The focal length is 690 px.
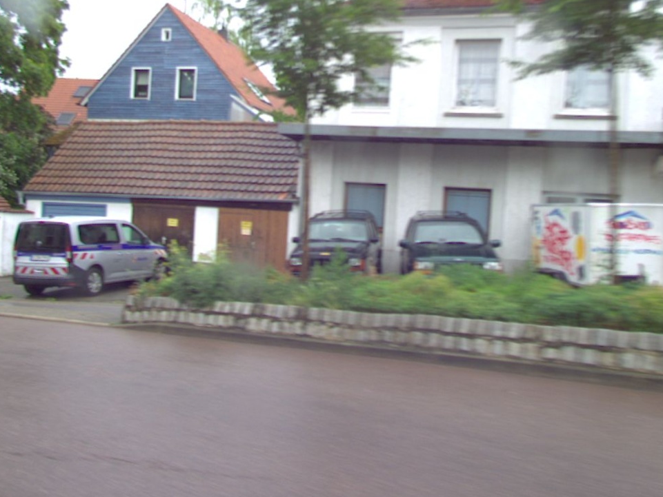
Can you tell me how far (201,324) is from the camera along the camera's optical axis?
907cm

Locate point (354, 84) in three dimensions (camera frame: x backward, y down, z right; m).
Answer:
(-9.32, -2.18, 0.31)

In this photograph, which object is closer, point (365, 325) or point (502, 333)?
point (502, 333)

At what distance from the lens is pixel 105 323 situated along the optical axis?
9.90 metres

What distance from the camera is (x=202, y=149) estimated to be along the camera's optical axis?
20.7 meters

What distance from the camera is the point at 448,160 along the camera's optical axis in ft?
56.3

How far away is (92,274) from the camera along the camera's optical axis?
15.4 meters

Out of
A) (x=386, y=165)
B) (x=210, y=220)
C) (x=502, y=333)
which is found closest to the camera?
(x=502, y=333)

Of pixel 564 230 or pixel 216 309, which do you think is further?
pixel 564 230

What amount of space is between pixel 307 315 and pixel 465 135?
8.87m

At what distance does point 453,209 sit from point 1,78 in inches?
683

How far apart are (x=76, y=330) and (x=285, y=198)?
9.59 metres

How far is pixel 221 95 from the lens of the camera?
32153 mm

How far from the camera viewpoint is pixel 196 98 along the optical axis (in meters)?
32.5

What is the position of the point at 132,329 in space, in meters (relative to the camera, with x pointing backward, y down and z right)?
(-9.47, 1.08, -2.75)

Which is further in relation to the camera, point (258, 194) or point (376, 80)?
point (258, 194)

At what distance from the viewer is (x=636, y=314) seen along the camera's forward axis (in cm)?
649

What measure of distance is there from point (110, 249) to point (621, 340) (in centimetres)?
1229

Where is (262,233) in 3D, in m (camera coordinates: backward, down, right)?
(-18.55, -0.41, -1.87)

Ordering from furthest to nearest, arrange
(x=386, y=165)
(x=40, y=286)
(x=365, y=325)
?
(x=386, y=165) → (x=40, y=286) → (x=365, y=325)

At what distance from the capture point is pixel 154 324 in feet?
30.7

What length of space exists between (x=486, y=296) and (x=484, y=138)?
9532 millimetres

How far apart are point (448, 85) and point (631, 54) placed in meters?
9.53
